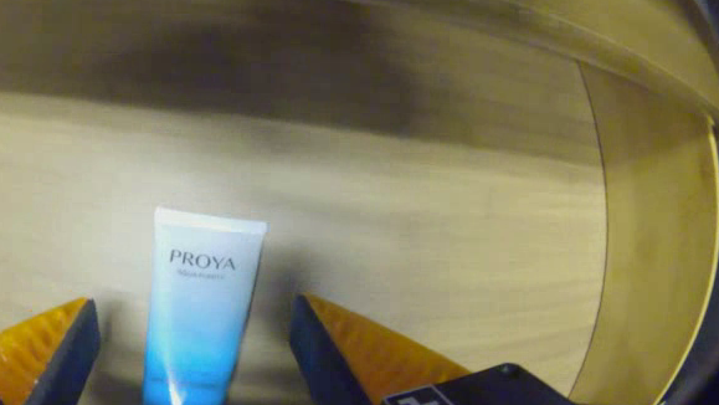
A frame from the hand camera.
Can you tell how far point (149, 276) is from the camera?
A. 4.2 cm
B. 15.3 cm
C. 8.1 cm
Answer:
B
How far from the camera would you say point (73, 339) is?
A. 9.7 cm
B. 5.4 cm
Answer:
A
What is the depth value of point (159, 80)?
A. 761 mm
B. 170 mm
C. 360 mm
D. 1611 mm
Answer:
B
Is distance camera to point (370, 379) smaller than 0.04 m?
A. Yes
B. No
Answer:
B
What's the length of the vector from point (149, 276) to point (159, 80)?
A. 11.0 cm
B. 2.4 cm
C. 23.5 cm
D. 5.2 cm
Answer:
A
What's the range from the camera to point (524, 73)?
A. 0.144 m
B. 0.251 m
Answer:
B
